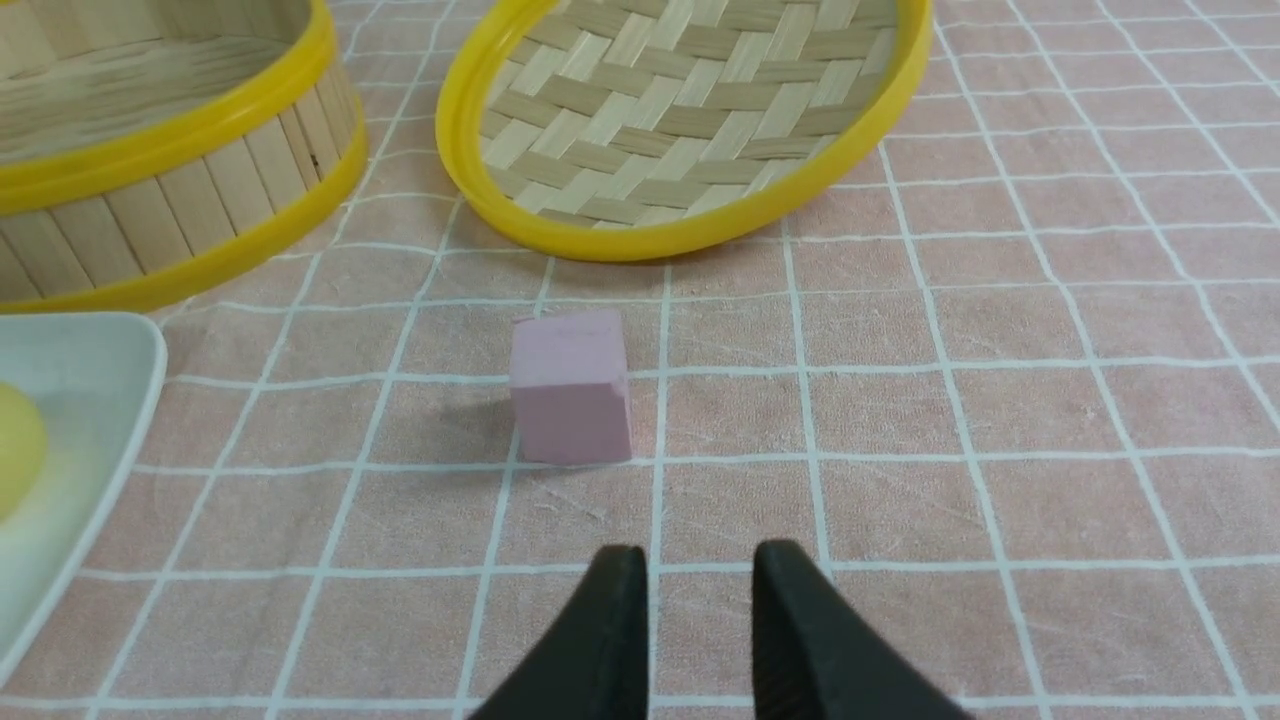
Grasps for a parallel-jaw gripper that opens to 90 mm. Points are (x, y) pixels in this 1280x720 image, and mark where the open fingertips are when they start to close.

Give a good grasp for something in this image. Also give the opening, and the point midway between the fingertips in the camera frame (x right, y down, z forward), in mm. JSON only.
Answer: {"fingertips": [[492, 416], [663, 402]], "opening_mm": 56, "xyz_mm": [-26, 11, 297]}

